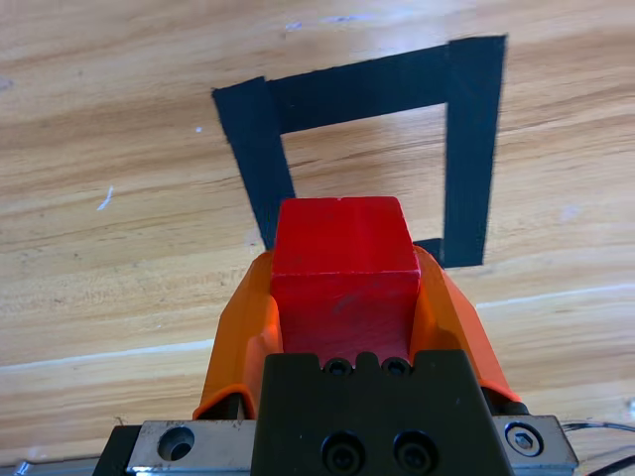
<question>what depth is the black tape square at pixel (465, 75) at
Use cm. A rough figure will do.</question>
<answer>14 cm</answer>
